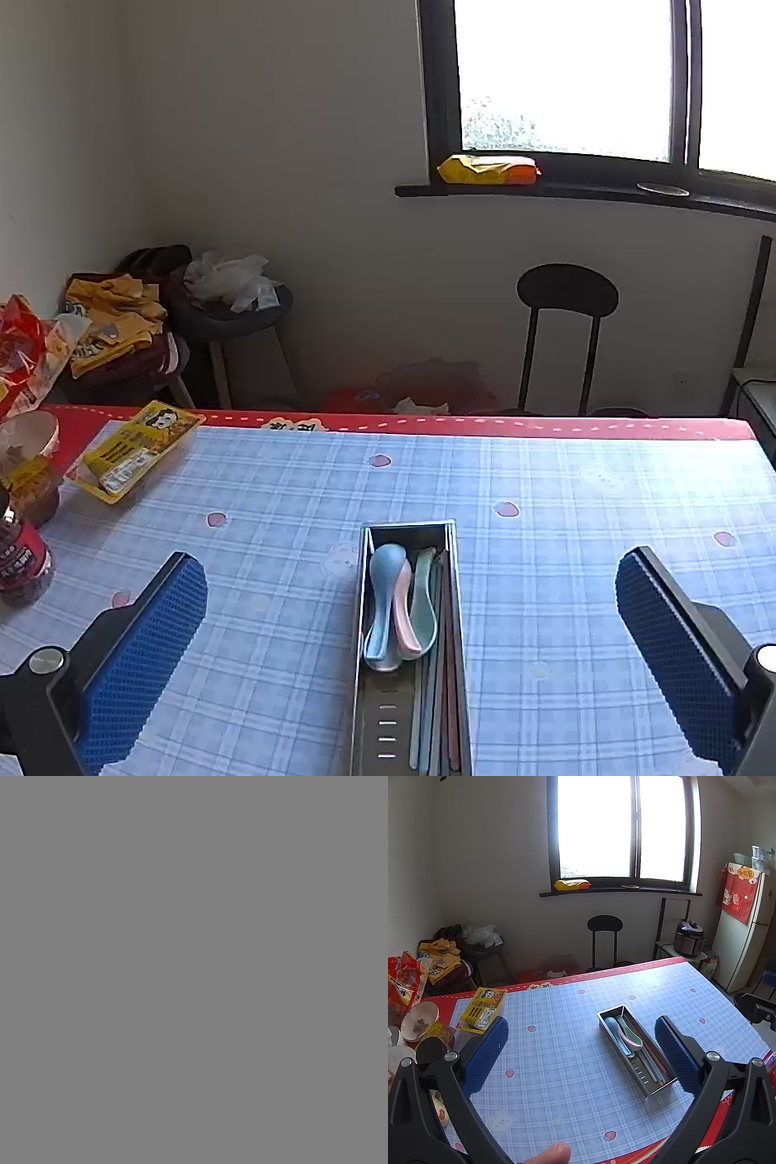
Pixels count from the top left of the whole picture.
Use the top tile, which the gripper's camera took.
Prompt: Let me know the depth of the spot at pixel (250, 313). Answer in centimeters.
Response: 121.6 cm

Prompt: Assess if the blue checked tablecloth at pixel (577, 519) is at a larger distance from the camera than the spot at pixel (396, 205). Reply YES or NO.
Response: NO

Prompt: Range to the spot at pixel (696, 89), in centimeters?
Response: 104.6 cm

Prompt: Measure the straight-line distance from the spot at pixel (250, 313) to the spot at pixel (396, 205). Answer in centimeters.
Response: 47.2 cm

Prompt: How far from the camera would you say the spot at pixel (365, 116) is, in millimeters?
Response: 1173 mm

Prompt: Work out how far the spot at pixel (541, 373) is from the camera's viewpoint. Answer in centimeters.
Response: 143.5 cm

